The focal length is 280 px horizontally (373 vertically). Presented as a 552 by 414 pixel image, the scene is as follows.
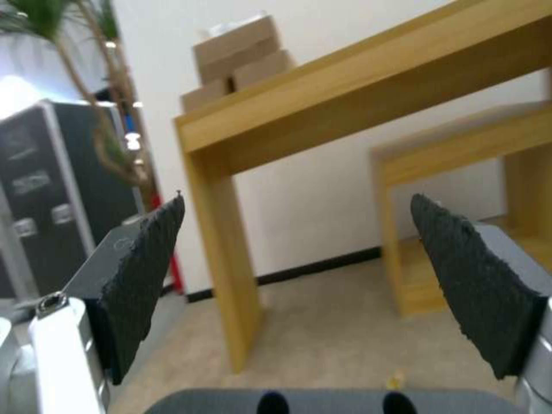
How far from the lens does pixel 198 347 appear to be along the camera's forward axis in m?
1.292

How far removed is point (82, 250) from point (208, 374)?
1.774 metres

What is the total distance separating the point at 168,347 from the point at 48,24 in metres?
1.481

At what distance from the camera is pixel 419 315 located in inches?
40.08

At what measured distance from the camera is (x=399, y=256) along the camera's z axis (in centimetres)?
124.3

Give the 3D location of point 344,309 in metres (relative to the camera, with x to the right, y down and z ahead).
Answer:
(0.292, 0.337, 1.194)

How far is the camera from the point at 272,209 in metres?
1.591

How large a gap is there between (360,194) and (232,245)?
723 mm

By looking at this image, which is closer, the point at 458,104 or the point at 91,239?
the point at 458,104

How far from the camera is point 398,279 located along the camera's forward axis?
1.038 meters

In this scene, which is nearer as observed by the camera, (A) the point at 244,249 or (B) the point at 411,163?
(B) the point at 411,163

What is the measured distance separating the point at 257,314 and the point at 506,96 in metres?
1.428

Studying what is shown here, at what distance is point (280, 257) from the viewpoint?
5.318ft

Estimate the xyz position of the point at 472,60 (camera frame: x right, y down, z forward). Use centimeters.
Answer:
(75.3, -42.1, 104.8)

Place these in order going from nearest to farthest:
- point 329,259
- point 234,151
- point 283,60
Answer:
point 283,60 → point 234,151 → point 329,259

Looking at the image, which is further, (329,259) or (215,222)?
(329,259)

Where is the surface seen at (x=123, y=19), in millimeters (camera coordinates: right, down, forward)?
(-884, -807, 1565)

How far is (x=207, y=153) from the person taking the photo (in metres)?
1.120

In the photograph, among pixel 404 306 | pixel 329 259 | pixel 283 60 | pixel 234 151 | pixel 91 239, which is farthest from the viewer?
pixel 91 239

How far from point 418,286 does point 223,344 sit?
2.766 feet

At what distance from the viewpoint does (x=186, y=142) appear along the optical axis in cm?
96.5

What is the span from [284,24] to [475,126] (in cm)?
94.0

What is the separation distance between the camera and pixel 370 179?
146.3cm
